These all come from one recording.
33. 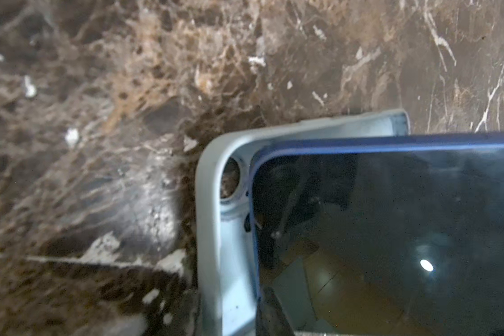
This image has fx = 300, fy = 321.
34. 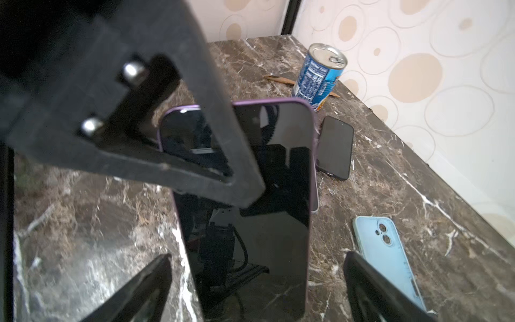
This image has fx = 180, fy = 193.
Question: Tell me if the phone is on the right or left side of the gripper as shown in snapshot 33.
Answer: right

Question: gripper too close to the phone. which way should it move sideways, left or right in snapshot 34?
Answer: left

